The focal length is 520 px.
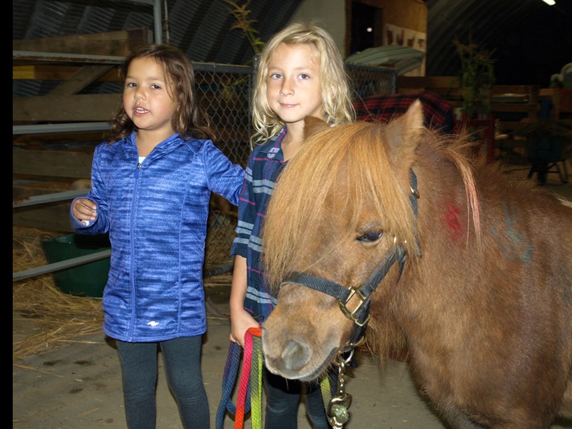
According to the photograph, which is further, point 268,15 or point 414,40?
point 414,40

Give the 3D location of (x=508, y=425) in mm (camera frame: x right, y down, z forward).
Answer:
(758, 721, 1771)

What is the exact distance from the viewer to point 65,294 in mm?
4941

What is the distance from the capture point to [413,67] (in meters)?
9.21

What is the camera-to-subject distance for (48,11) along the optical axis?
6.24 m

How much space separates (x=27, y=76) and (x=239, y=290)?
4.91 metres

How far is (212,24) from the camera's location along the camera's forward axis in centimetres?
807

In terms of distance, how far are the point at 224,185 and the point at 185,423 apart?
105 cm

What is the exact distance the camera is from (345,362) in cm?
171

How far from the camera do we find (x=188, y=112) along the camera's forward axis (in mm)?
2370

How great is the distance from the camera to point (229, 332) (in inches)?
168

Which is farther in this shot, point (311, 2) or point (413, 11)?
point (413, 11)

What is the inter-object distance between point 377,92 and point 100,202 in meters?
4.97

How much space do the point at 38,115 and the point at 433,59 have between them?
12346mm

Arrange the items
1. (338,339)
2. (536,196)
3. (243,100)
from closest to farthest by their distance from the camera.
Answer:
(338,339), (536,196), (243,100)

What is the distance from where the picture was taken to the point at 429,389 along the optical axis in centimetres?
189

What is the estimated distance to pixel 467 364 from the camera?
1.77 metres

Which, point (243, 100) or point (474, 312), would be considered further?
point (243, 100)

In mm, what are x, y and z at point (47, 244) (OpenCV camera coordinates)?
(-2158, 277, 4814)

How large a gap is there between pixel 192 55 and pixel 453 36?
10.0 metres

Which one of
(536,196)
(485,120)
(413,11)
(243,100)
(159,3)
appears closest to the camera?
(536,196)

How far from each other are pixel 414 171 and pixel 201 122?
1168 millimetres

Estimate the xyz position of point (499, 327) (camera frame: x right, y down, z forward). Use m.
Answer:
(0.73, 0.38, 1.77)
